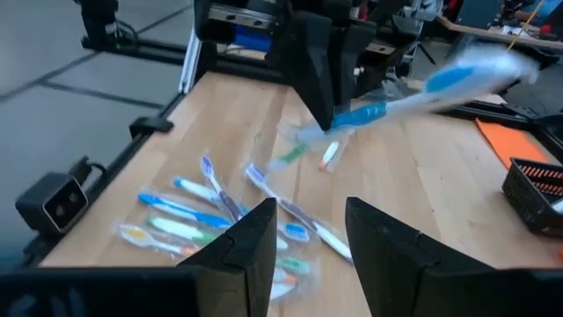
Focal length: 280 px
[request] The gripper tips — how far from the black bin at pixel (532,186) in mm? Roughly is fine. Digits only.
[reply] 417
